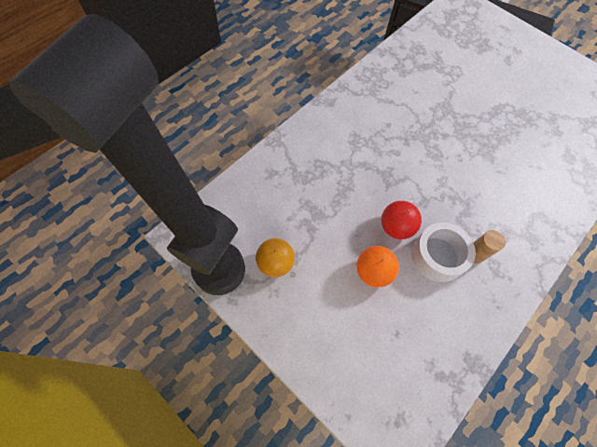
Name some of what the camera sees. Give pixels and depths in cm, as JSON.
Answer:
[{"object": "cylinder", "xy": [488, 245], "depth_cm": 66.9}]

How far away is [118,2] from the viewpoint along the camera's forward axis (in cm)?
139.5

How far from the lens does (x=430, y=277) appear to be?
28.00 inches

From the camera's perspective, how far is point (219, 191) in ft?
2.551

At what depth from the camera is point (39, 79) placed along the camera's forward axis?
262 mm

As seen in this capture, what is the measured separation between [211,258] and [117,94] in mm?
286

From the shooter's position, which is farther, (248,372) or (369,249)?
(248,372)

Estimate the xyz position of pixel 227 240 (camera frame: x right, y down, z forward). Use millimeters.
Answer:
(-104, 25, 554)

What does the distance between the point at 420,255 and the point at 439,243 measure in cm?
8.1

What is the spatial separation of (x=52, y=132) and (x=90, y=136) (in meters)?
0.069

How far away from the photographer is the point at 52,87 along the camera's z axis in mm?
263

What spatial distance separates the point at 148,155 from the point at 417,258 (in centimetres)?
52.1

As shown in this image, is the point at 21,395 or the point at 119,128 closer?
the point at 119,128

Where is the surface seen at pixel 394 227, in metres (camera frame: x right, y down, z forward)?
(0.177, 0.008, 0.700)

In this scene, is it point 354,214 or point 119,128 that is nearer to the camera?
point 119,128

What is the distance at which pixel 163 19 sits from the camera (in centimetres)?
158.1

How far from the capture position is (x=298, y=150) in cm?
82.5

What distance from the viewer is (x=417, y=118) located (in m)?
0.873
